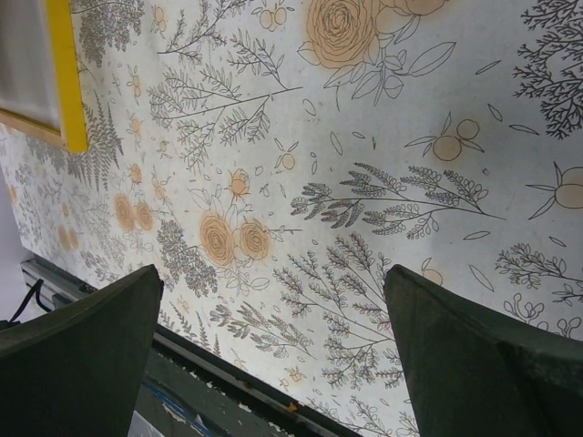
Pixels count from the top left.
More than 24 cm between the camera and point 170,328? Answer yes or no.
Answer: yes
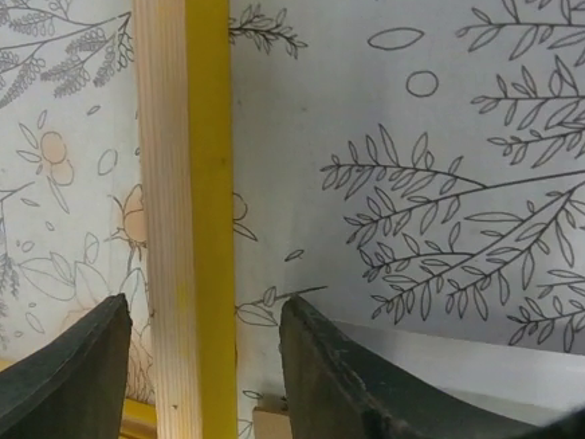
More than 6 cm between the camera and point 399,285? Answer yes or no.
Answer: yes
